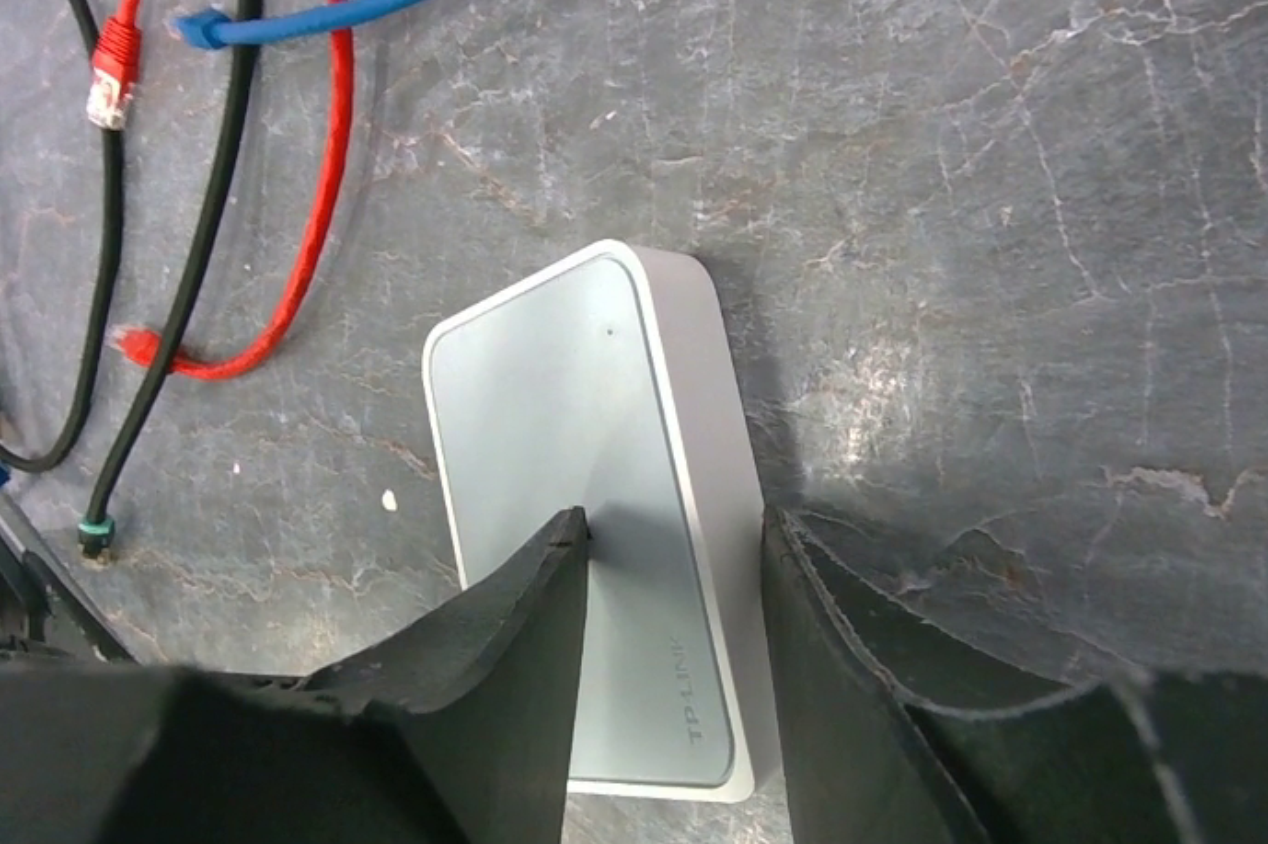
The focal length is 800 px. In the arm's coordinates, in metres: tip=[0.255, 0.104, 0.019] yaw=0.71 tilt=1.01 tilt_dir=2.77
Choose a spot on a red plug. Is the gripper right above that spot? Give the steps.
Red plug: pixel (118, 52)
Spot straight below the gripper: (674, 524)
Offset right in the picture ~ -0.282 m
Offset up in the picture ~ 0.163 m
Picture right, in the arm's axes = (cos(yaw), sin(yaw)) = (cos(0.71), sin(0.71)) = (0.758, 0.652)
Picture up, in the arm's axes = (-sin(yaw), cos(yaw)) = (-0.652, 0.758)
Move = offset right * picture right + offset up * picture up = -0.282 * (0.758, 0.652) + 0.163 * (-0.652, 0.758) = (-0.320, -0.060) m
New position = tip + move = (0.255, 0.104) + (-0.320, -0.060) = (-0.065, 0.044) m
Length of the move = sqrt((-0.320)**2 + (-0.060)**2) = 0.326 m
Lined up (within 0.02 m)? 0.326 >= 0.02, so no
